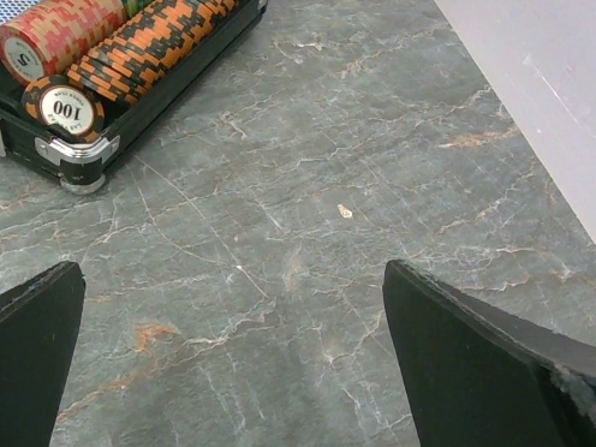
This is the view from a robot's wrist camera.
Operator: How far from the camera would you say the spot at pixel 568,445 is? Measure in meters. Round it.
Robot: 0.07 m.
Operator: distance from camera to the spot at pixel 136,264? Measure in meters. Round it.
Robot: 0.24 m.
Operator: Range to the spot at pixel 52,416? Measure in meters. Round it.
Robot: 0.12 m.
Operator: Give the depth of the spot at pixel 112,138 relative to the camera. Measure in meters. Round it.
Robot: 0.23 m.
Operator: Need depth of the spot at pixel 423,387 from the camera. Measure in meters. Round it.
Robot: 0.12 m.
